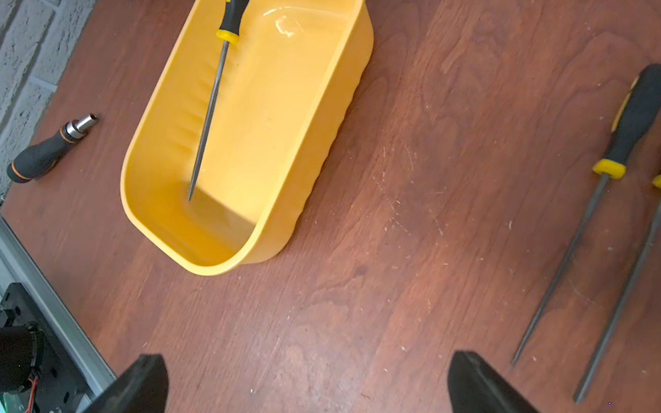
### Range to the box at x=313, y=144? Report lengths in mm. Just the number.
240

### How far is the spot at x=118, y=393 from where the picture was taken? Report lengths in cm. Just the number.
7.8

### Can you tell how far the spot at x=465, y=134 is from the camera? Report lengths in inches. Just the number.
9.6

